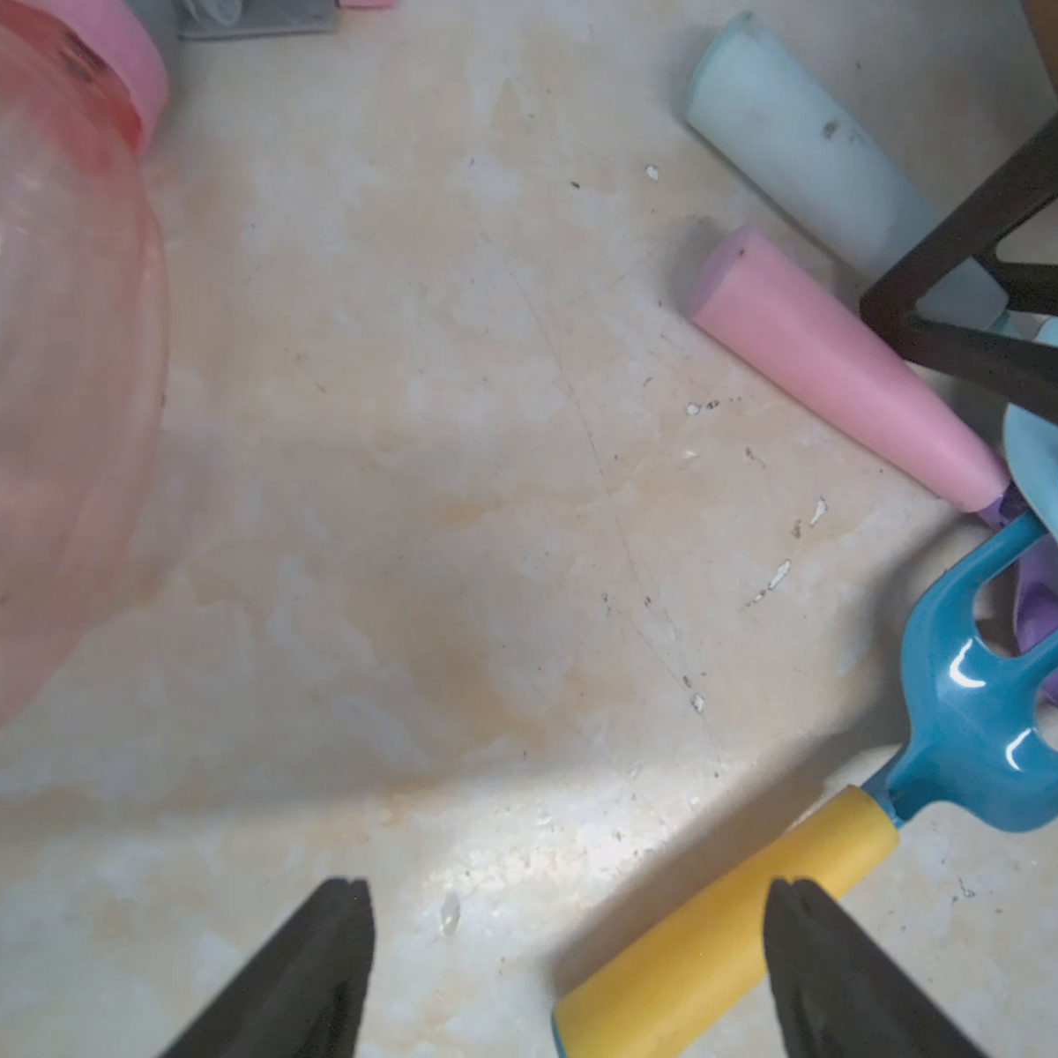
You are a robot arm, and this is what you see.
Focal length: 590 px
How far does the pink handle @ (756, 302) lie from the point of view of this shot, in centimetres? 15.1 cm
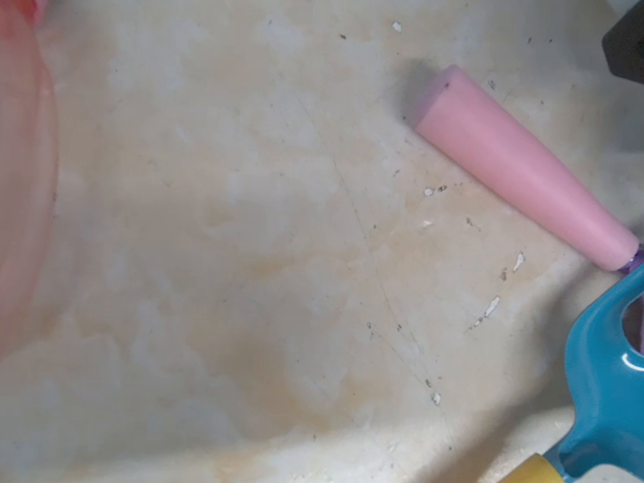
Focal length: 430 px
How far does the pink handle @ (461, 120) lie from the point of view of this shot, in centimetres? 16.0 cm
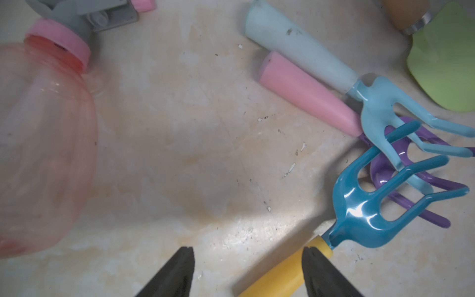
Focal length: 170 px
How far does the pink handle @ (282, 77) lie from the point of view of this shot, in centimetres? 13.1 cm
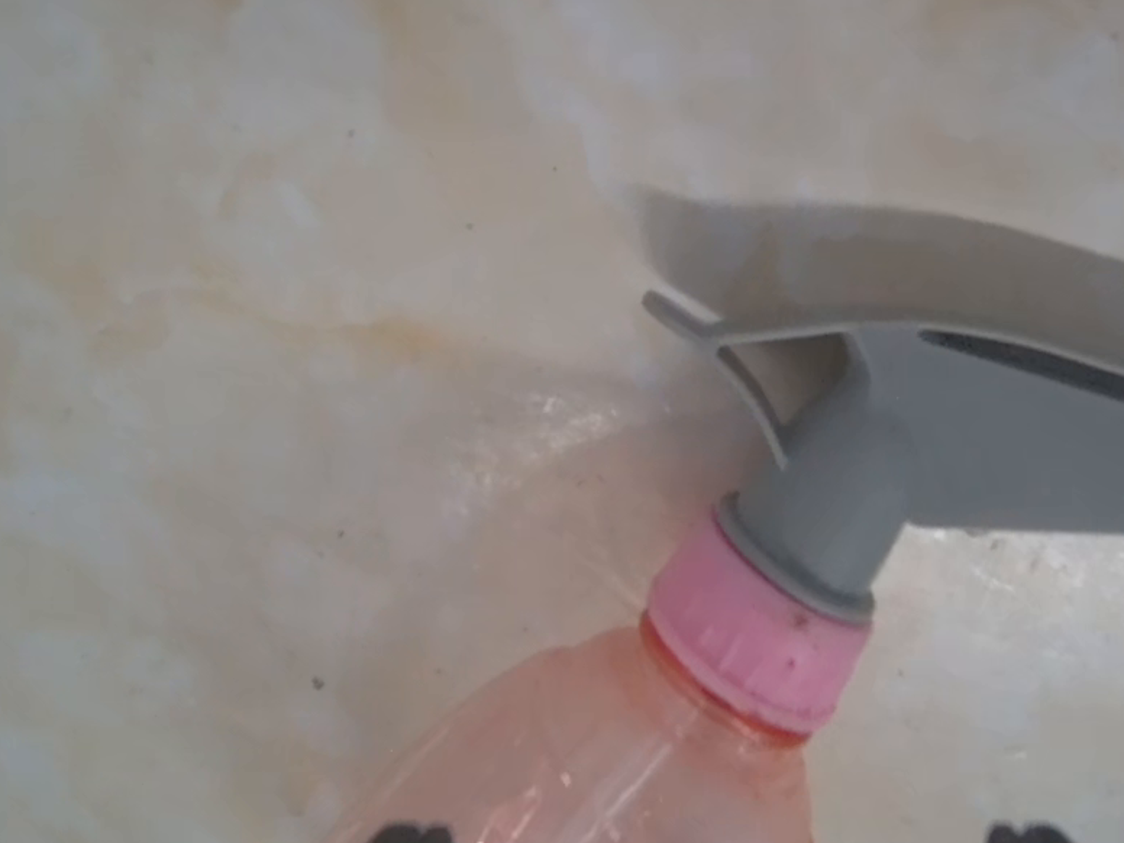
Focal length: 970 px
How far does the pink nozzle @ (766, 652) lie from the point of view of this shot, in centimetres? 13.3 cm
